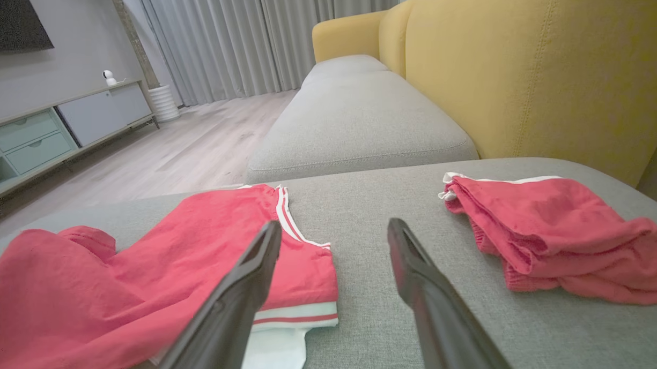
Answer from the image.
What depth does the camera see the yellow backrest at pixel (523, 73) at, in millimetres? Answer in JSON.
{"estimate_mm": 465}

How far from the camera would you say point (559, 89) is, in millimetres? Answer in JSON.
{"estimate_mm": 441}

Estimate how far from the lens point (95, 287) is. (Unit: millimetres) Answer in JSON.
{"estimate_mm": 222}

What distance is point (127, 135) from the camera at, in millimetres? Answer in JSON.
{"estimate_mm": 2788}

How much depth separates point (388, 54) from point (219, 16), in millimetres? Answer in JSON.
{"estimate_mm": 1488}

